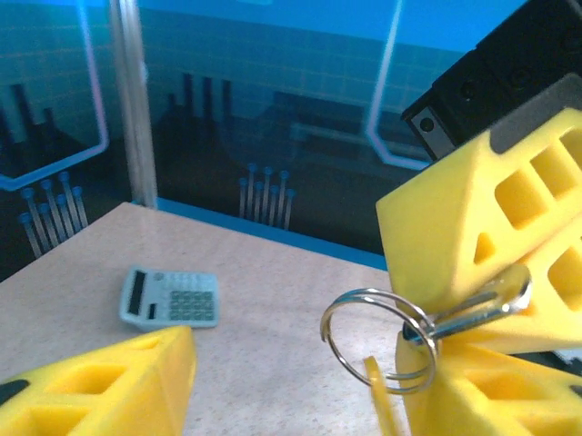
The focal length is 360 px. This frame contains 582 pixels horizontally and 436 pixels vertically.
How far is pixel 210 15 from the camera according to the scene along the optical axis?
25.07 inches

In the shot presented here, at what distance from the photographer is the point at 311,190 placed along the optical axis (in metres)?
0.75

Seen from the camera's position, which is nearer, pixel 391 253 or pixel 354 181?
pixel 391 253

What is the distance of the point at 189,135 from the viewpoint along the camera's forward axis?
2.535ft

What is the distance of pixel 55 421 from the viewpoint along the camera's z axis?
0.06m

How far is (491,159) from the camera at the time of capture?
0.07 meters

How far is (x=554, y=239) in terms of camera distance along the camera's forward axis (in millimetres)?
71

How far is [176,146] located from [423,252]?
79.6 centimetres

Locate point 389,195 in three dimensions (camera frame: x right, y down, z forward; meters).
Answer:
(0.026, -0.006, 0.093)

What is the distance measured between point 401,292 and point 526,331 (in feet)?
0.08

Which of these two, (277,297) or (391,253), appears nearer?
(391,253)

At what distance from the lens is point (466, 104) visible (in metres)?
0.12

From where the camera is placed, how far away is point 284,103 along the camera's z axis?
2.211 ft

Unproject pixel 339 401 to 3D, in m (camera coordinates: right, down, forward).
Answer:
(0.064, 0.244, 0.464)

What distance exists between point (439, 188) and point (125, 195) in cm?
86.7

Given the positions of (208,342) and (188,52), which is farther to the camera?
(188,52)

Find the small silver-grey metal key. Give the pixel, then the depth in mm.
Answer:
[486,302], 62 mm

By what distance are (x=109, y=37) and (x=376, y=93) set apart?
515 millimetres
